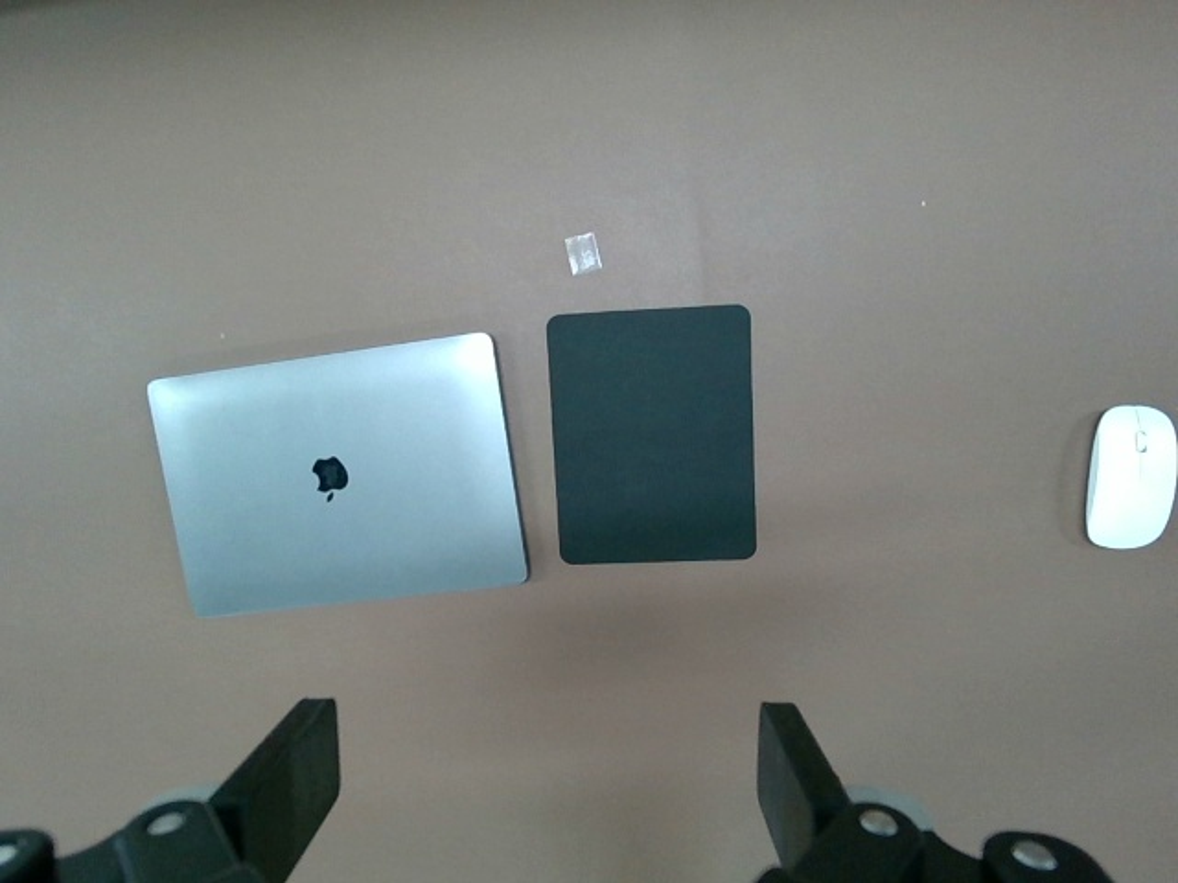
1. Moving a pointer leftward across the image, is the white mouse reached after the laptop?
no
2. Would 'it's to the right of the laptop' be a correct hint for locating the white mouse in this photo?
yes
